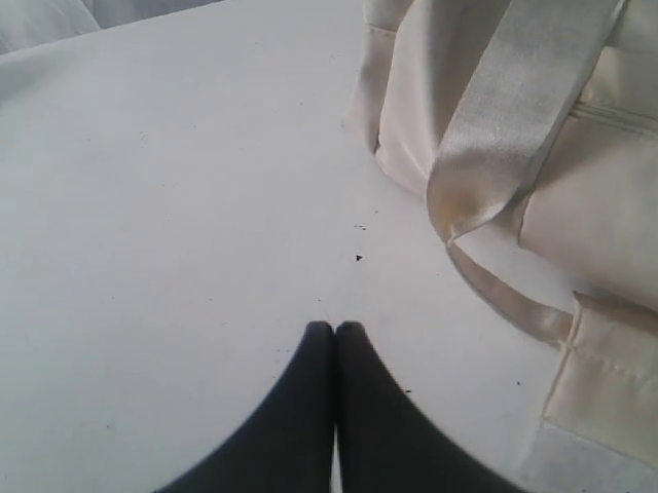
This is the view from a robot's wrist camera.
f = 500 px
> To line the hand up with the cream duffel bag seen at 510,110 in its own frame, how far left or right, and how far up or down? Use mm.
Right by 68 mm / up by 44 mm.
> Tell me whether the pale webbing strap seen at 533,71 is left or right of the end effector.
Right.
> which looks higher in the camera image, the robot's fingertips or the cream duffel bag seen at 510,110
The cream duffel bag seen at 510,110.
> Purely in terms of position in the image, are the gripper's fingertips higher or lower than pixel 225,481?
Higher.
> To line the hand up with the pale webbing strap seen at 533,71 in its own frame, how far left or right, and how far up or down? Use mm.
Right by 73 mm / up by 59 mm.
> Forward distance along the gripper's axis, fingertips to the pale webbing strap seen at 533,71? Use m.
Approx. 0.092 m.
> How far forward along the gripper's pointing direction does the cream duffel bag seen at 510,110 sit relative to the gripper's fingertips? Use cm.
Approx. 9.6 cm.
